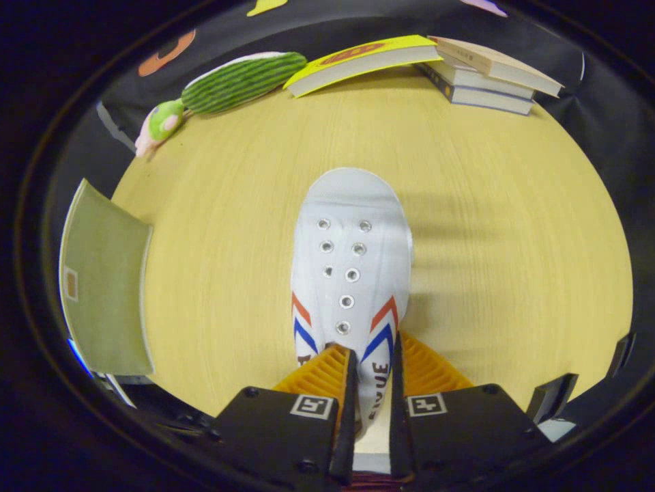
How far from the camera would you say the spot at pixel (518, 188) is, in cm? 17.0 cm.
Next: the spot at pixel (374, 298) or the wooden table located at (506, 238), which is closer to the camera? The spot at pixel (374, 298), I think.
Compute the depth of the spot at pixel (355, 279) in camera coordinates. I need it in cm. That's 12.2 cm.
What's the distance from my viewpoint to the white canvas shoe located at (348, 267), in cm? I'd say 12.5 cm.
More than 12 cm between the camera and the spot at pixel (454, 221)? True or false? True.
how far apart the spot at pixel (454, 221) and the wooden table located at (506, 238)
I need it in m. 0.059 m or so.
